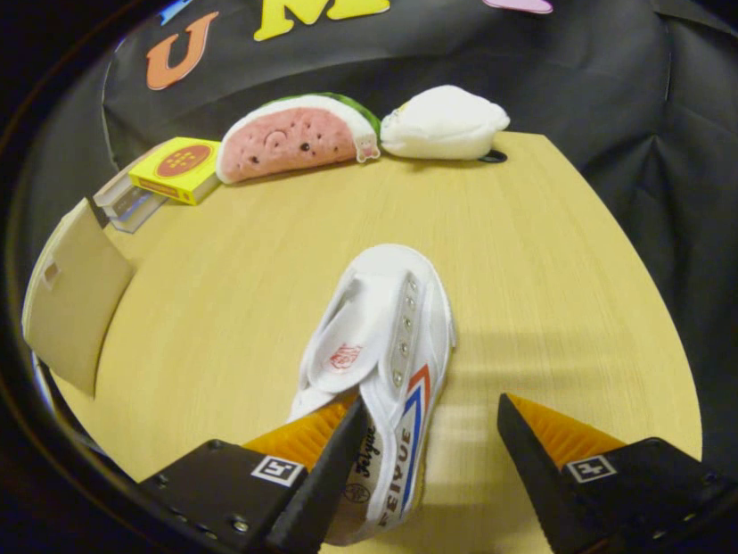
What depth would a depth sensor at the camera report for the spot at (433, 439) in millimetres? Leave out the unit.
145

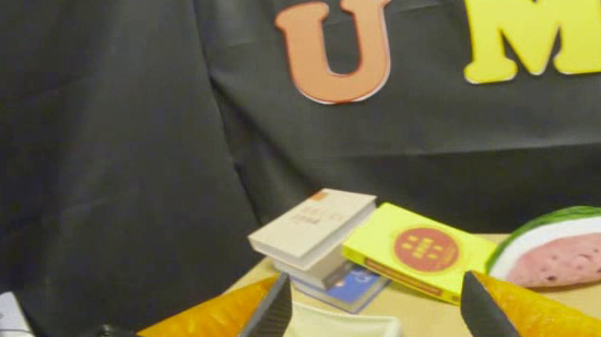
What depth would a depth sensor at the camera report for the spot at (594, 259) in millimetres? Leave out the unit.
410

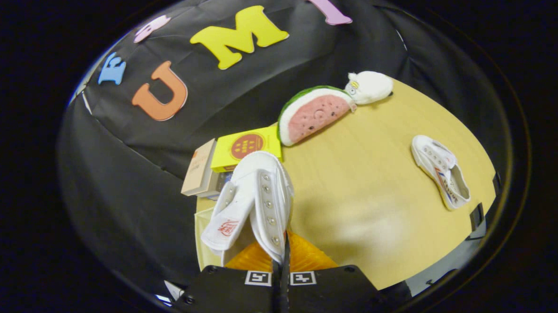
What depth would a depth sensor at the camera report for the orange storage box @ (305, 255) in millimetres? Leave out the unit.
88

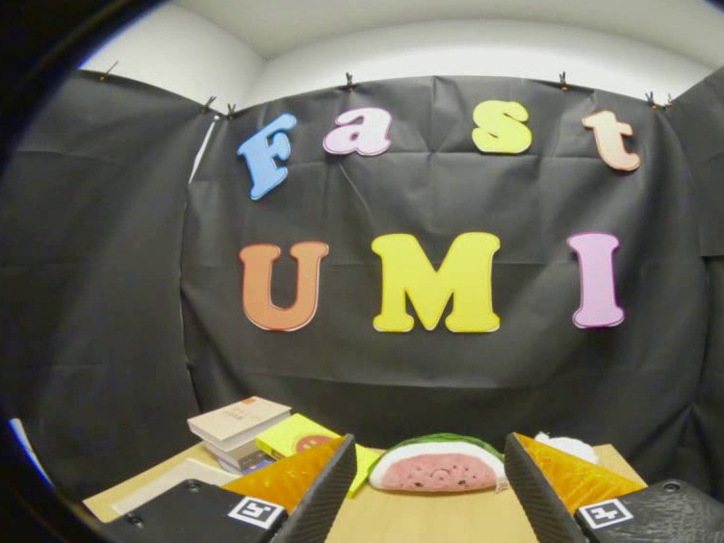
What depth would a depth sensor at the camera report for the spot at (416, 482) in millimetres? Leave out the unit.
472

